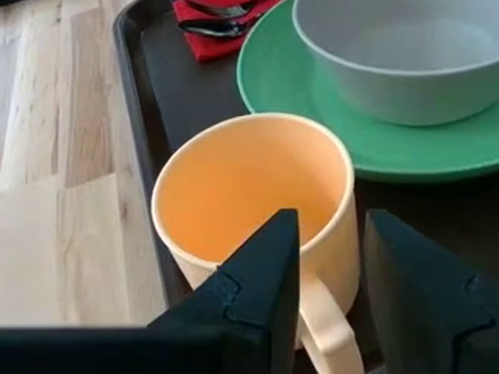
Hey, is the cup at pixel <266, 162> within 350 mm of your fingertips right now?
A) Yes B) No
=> A)
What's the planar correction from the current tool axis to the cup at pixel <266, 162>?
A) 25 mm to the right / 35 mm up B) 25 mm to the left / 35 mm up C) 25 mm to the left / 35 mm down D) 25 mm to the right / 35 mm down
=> C)
